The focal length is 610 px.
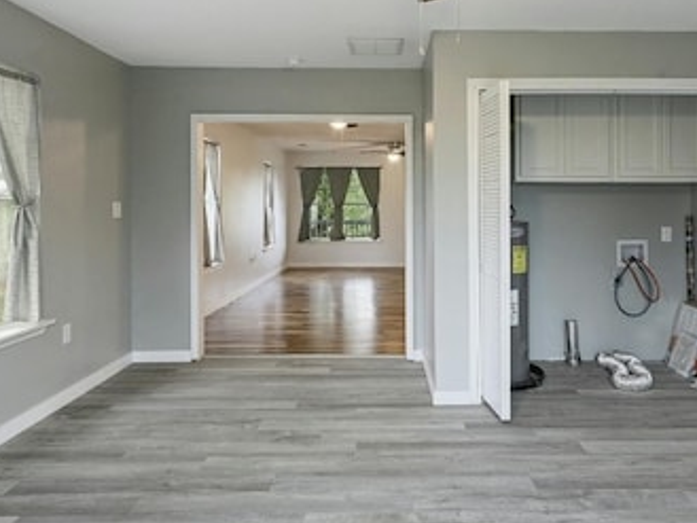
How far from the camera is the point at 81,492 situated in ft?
9.85

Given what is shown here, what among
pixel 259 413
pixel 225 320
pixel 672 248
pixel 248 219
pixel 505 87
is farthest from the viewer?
pixel 248 219

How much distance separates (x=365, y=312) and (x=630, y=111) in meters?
4.10

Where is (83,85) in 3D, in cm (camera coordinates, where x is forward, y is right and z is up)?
(437, -187, 127)

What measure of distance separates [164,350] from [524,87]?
11.8 ft

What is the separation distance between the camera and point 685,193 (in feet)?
15.5

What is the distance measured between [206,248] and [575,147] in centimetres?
447

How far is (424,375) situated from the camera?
4695 mm

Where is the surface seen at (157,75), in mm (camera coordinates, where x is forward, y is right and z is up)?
(5118, -1590, 1589)

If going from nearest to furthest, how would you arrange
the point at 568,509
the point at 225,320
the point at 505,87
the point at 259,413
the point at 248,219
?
the point at 568,509 → the point at 505,87 → the point at 259,413 → the point at 225,320 → the point at 248,219

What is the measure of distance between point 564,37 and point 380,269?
28.3 ft

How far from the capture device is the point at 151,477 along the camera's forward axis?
10.3 ft

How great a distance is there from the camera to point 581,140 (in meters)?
4.39

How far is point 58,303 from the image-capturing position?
4176 mm

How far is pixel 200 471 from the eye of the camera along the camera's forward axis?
3182 millimetres

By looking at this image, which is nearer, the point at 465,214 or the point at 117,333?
the point at 465,214

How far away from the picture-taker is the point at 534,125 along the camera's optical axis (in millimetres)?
4411

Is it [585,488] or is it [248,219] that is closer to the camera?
[585,488]

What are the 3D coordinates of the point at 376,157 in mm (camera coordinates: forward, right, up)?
(12342, 600, 2175)

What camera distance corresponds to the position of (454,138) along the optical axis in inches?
153

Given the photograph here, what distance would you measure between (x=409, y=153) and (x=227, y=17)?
1984 mm

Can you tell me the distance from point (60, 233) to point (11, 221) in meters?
0.43

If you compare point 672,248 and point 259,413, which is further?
point 672,248
